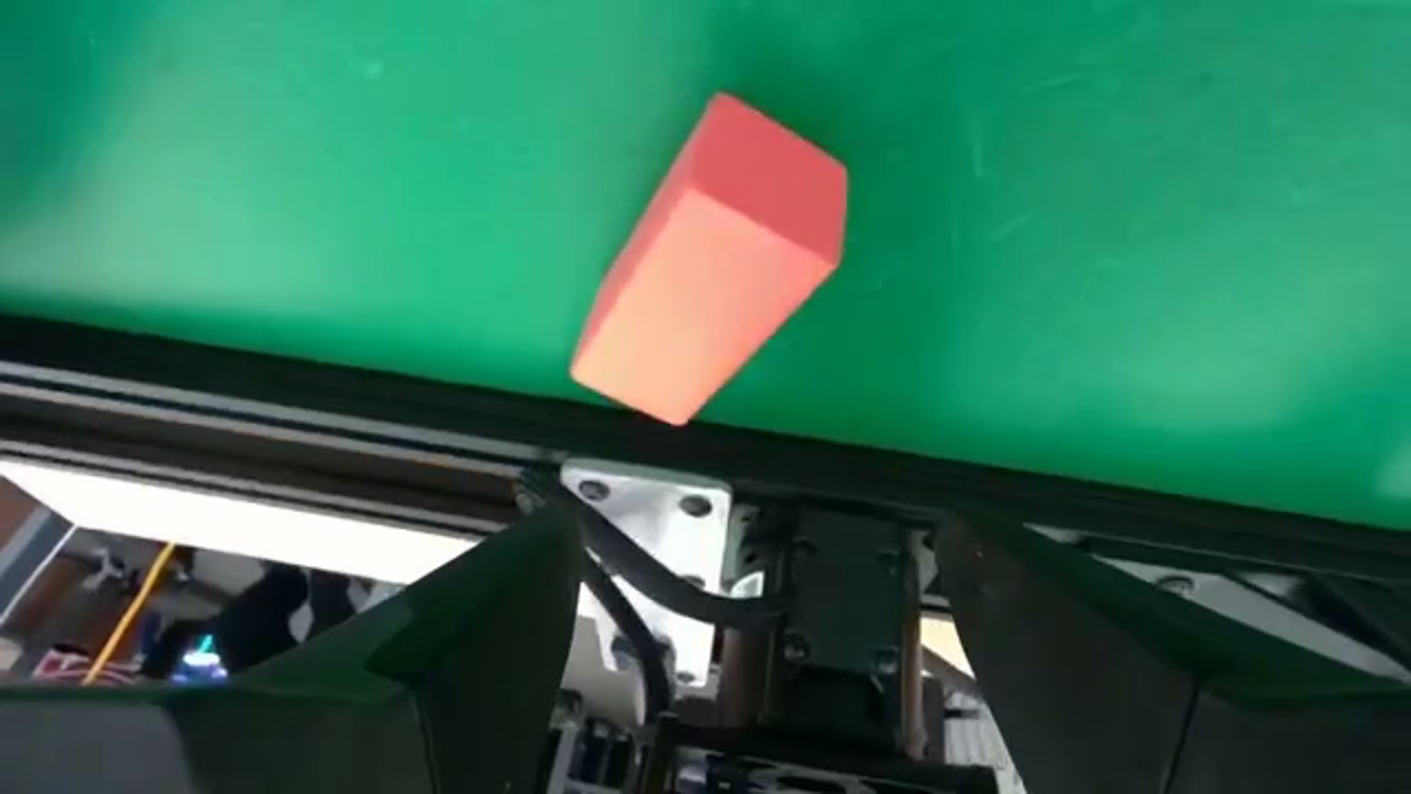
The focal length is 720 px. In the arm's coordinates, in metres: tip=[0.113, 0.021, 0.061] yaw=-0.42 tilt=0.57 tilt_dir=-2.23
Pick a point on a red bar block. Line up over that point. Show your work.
Red bar block: at (733, 252)
Where the gripper would land: (800, 308)
Error right in the picture ≈ -0.013 m
Error up in the picture ≈ 0.013 m
Picture right, in the arm's axes = (cos(yaw), sin(yaw)) = (cos(-0.42), sin(-0.42)) = (0.913, -0.408)
Picture up, in the arm's axes = (-sin(yaw), cos(yaw)) = (0.408, 0.913)
Move = error right · picture right + error up · picture up = -0.013 · (0.913, -0.408) + 0.013 · (0.408, 0.913) = (-0.007, 0.017) m
New position = tip + move = (0.113, 0.021) + (-0.007, 0.017) = (0.106, 0.038) m
Distance to move = √((-0.007)² + 0.017²) = 0.018 m
Lined up before moving (within 0.02 m)? 0.018 < 0.02, so yes
